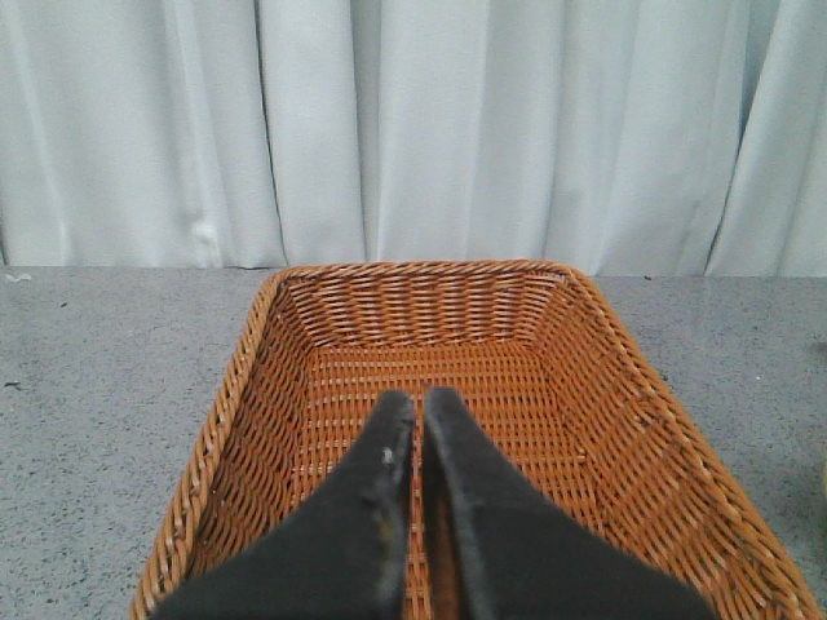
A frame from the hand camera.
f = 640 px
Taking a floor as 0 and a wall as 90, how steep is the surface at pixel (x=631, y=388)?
roughly 66°
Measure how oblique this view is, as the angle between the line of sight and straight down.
roughly 62°
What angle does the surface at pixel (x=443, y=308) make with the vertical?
roughly 18°
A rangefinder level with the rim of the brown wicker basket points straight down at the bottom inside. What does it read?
roughly 2.2in
